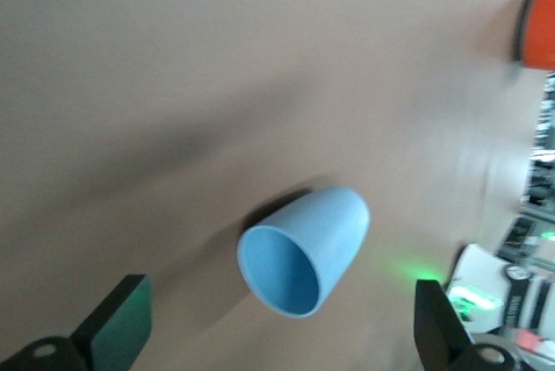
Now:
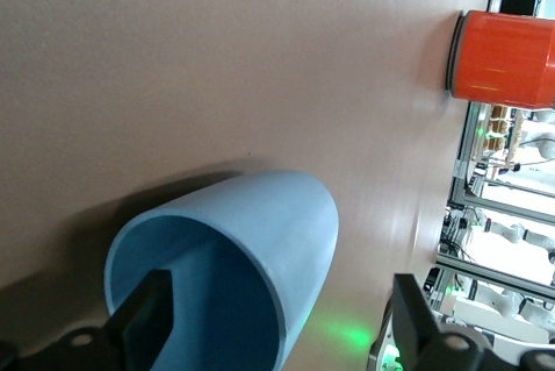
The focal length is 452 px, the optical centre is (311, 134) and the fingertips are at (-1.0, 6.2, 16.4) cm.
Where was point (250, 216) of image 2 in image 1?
[305, 226]
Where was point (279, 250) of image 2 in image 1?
[319, 245]
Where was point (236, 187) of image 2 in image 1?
[300, 207]
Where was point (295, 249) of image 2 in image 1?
[329, 243]
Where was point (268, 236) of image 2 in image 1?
[314, 237]
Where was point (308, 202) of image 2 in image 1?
[340, 214]
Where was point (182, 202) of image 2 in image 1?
[275, 221]
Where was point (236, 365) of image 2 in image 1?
[305, 299]
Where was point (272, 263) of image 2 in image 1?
[315, 254]
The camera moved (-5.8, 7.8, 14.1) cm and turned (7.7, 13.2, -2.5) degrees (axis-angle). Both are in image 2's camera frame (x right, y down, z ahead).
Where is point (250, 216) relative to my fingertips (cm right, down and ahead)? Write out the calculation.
Match in image 1: (305, 226)
Lens distortion: small
Corrected for the turn = (305, 226) rotated by (-7.7, -13.2, 2.5) degrees = (190, 293)
Disparity in y = 293 - 216 = 77 px
Pixels from centre = 293 - 134 = 159 px
Depth = (focal length × move down - pixels from centre × move ahead) / disparity = (452 × 7.8 - 159 × 14.1) / 77 = (3525.6 - 2241.9) / 77 = 1283.7 / 77 = 16.7 cm
Right of the camera = (x - centre x) × depth / focal length = (250 - 311) × 16.7 / 452 = -2.3 cm
Down from the camera = (y - centre y) × depth / focal length = (216 - 134) × 16.7 / 452 = 3.0 cm
From the fingertips = (right, down, depth) - fingertips = (-2.3, 3.0, 16.7) - (-1.0, 6.2, 16.4) = (-1.3, -3.2, 0.3) cm
Between the fingers? no
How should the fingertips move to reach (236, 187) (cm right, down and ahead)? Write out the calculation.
Match in image 1: (300, 207)
Lens distortion: small
Corrected for the turn = (300, 207) rotated by (-7.7, -13.2, 2.5) degrees = (186, 272)
Disparity in y = 272 - 187 = 85 px
Pixels from centre = 272 - 134 = 138 px
Depth = (focal length × move down - pixels from centre × move ahead) / disparity = (452 × 7.8 - 138 × 14.1) / 85 = (3525.6 - 1945.8) / 85 = 1579.8 / 85 = 18.6 cm
Right of the camera = (x - centre x) × depth / focal length = (236 - 311) × 18.6 / 452 = -3.1 cm
Down from the camera = (y - centre y) × depth / focal length = (187 - 134) × 18.6 / 452 = 2.2 cm
From the fingertips = (right, down, depth) - fingertips = (-3.1, 2.2, 18.6) - (-1.0, 6.2, 16.4) = (-2.1, -4.0, 2.2) cm
Between the fingers? no
